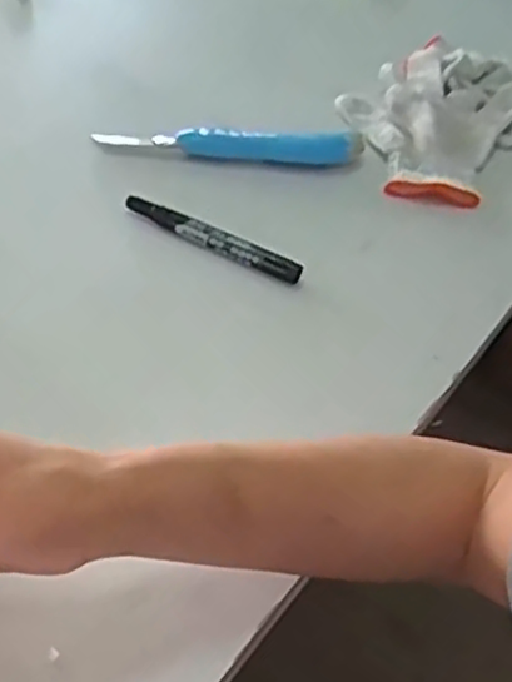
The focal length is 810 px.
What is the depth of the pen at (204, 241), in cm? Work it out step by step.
Edge pixels: (125, 201), (301, 277)
Physical span across the view ≈ 13.0 cm
Span in pixels = √((301 - 125)² + (277 - 201)²) = 192 px
Depth = focal length × physical span / span in pixels = 810 × 13.0 / 192 = 54.8 cm
